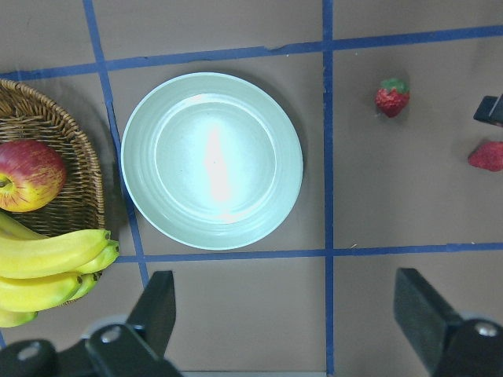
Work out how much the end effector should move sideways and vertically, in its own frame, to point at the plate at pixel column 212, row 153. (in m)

0.067 m to the left; 0.024 m up

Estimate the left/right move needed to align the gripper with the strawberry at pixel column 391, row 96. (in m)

0.114 m to the right

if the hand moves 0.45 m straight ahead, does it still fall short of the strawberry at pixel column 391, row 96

nope

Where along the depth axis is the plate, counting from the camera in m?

0.405 m

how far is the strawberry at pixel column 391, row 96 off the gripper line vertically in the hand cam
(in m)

0.084 m up

